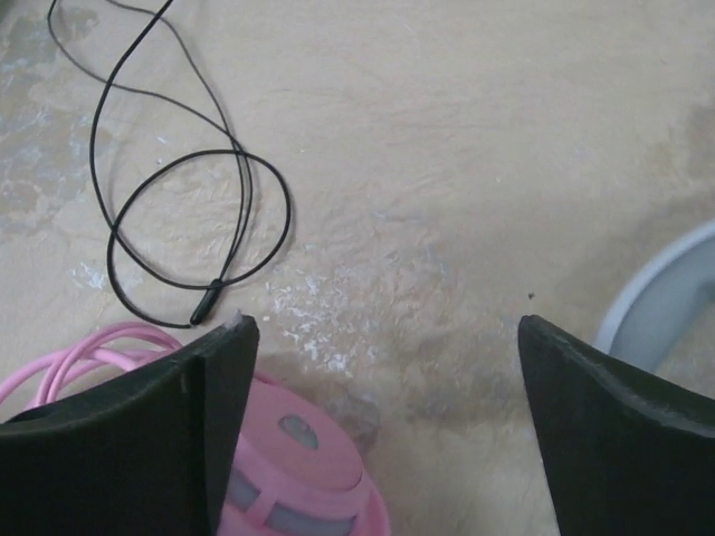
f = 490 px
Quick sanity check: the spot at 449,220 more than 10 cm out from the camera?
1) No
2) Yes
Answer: 2)
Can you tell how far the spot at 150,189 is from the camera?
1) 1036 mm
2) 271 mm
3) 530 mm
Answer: 2)
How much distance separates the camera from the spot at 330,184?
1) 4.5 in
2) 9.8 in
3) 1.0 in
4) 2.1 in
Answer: 2)
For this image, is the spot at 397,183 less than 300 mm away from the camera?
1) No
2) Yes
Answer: 2)
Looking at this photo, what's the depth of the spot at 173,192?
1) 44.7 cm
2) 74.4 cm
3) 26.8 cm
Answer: 3)
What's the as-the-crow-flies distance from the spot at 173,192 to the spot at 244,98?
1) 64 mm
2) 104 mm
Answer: 1)
